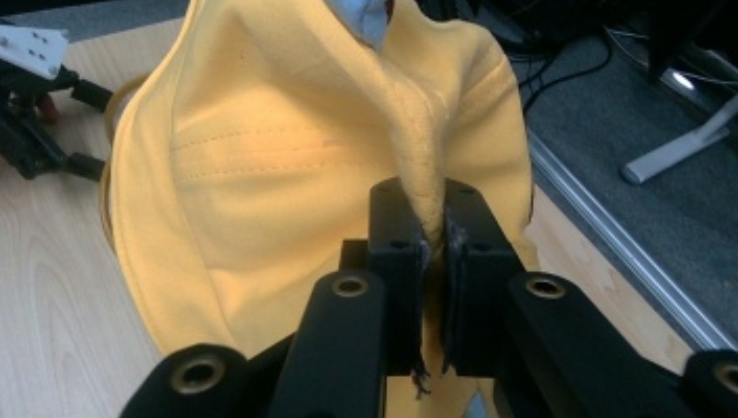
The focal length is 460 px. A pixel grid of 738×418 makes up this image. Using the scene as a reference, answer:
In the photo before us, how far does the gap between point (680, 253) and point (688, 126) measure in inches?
21.97

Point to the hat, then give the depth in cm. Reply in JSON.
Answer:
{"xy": [279, 166], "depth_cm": 13.5}

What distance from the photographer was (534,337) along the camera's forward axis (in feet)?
0.207

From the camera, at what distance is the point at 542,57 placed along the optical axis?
1.647 m

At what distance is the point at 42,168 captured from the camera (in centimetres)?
38.6

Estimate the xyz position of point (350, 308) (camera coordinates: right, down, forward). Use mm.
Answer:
(-3, 15, 68)

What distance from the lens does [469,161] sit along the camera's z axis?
0.145m

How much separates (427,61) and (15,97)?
1.346ft

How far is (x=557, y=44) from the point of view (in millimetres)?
1660

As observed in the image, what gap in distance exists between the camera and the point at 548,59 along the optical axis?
1638mm

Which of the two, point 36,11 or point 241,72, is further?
point 36,11

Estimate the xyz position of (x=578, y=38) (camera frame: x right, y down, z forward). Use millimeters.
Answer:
(810, -660, 1721)

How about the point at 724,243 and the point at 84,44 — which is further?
the point at 724,243

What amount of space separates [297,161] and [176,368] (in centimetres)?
8.1

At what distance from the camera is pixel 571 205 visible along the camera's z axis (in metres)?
1.286

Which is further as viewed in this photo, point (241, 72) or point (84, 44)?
point (84, 44)

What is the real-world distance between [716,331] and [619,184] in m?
0.456

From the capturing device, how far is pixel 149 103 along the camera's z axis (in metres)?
0.196
